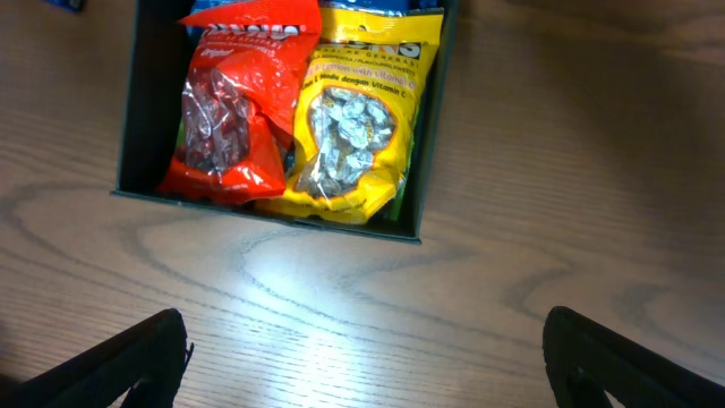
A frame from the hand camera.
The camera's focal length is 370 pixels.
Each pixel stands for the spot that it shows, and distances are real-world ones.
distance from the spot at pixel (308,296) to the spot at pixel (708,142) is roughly 34.6 cm
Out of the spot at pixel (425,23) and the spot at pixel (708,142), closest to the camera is the spot at pixel (425,23).
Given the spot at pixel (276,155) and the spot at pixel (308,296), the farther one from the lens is the spot at pixel (308,296).
